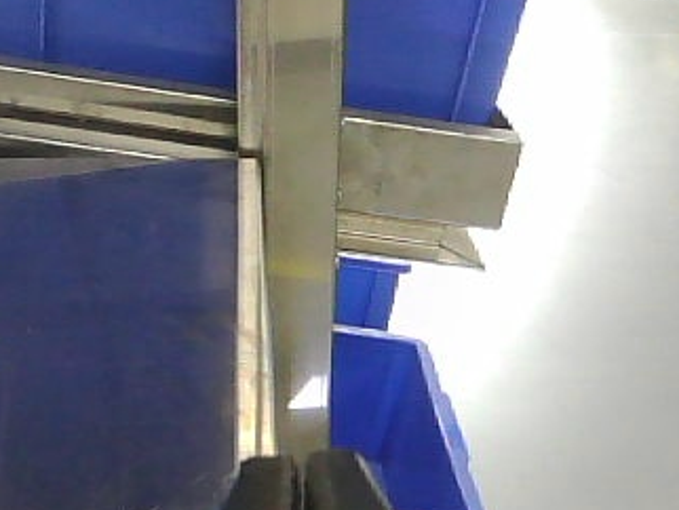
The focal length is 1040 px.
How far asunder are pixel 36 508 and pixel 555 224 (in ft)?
7.41

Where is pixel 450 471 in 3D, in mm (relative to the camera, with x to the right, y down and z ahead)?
(115, 225, 1085)

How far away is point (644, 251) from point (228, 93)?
1.87m

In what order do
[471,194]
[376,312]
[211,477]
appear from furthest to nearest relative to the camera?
[376,312] > [471,194] > [211,477]

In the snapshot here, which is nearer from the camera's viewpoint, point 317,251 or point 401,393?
point 317,251

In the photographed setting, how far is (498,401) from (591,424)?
0.16 meters

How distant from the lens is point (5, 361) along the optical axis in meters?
0.42

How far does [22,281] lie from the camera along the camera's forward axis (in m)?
0.49

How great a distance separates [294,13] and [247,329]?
23.2cm

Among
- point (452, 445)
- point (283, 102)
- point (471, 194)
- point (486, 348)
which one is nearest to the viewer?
point (283, 102)

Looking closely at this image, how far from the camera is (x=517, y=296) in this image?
7.160 ft

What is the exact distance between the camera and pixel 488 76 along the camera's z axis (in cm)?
74.5

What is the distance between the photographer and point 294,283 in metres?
0.69

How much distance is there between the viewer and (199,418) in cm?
39.8

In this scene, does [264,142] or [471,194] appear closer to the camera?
[264,142]

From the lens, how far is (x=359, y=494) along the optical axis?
104 millimetres

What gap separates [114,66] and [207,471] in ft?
1.39

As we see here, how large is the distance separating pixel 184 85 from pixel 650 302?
1.67 meters

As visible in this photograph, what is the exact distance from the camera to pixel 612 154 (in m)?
2.94

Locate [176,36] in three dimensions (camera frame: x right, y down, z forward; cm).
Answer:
(-11.2, -14.9, 71.3)

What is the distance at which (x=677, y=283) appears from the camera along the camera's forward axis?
225.4 cm

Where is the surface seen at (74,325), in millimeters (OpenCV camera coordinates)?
(-117, 31, 456)

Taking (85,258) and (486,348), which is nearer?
(85,258)
